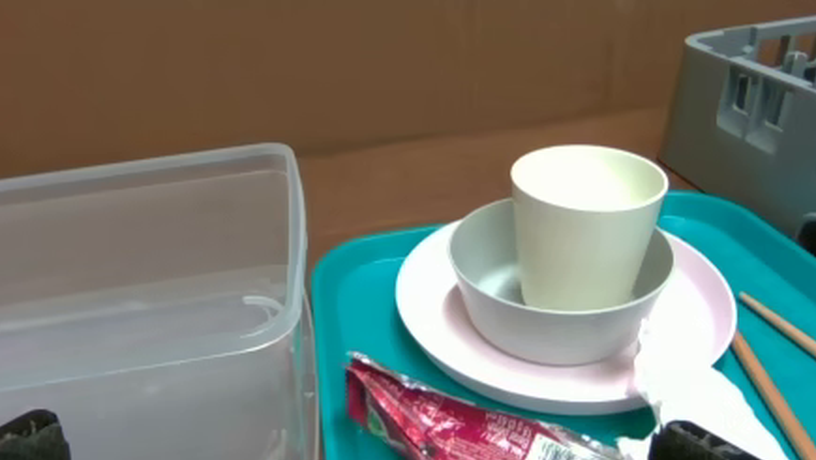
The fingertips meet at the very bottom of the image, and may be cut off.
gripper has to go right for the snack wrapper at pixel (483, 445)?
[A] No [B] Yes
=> B
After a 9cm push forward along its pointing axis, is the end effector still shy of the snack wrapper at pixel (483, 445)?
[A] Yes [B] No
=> A
